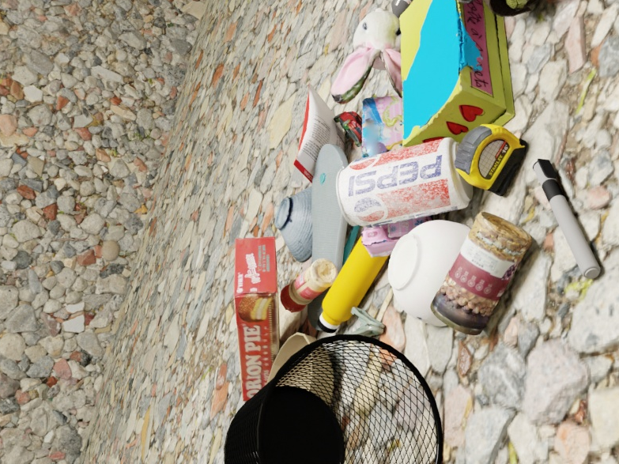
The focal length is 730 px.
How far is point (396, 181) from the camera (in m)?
0.76
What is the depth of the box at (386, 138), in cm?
89.8
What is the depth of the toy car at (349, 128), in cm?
111.8
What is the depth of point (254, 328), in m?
1.02
